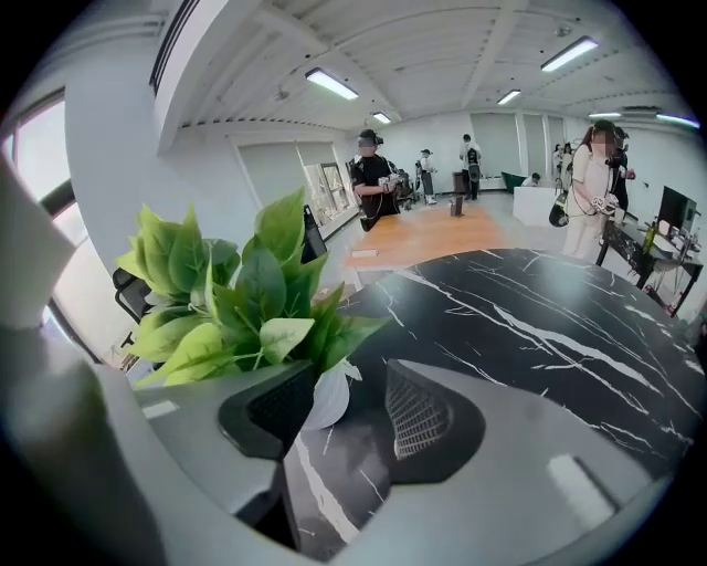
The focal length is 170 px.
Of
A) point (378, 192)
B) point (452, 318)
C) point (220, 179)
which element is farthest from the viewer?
point (220, 179)

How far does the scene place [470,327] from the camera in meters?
0.206

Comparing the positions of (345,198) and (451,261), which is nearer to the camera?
(451,261)

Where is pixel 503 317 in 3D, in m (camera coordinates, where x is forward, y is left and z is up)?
(0.194, -0.221, -0.056)

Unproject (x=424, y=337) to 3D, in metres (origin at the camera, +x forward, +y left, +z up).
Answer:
(0.223, -0.103, -0.083)

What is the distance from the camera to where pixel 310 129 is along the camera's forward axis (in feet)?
10.979

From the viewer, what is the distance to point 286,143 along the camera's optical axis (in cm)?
297.7

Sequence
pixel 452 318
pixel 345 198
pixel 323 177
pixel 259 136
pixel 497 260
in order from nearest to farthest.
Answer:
pixel 452 318 → pixel 497 260 → pixel 259 136 → pixel 323 177 → pixel 345 198

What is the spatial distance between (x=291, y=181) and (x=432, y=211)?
317.5 centimetres

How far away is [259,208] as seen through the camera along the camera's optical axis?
102.09 inches

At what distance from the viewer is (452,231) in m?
1.023

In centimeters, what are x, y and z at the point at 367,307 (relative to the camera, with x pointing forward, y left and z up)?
(31.3, -2.7, -5.3)

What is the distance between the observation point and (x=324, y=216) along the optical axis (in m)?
4.515

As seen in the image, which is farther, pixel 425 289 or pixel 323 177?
pixel 323 177

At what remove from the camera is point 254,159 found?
7.884ft

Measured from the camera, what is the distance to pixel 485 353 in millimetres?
170

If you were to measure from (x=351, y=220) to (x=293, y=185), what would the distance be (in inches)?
91.30

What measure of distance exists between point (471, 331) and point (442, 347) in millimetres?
50

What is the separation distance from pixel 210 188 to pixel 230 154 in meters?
0.730

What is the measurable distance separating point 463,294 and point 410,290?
0.097 m

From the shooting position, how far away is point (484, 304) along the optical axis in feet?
0.737

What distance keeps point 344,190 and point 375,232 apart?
15.812 feet

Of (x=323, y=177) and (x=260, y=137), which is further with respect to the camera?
(x=323, y=177)
